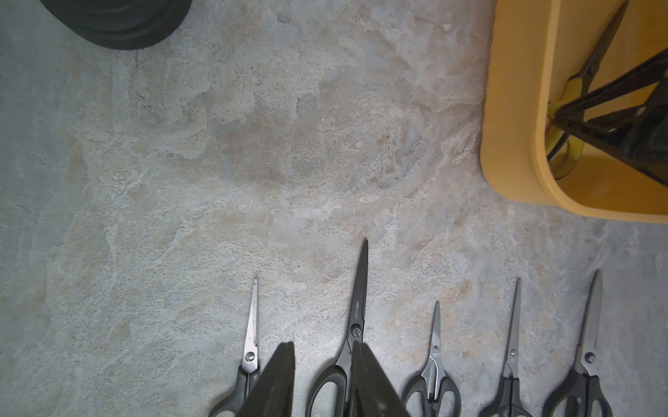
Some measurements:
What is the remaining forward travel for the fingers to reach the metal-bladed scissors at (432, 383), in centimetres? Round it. 7 cm
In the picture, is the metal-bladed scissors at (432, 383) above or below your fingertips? below
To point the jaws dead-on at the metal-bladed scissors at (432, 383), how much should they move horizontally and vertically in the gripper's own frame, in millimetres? right: 98 mm / down: 143 mm
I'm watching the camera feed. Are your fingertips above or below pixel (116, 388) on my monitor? above
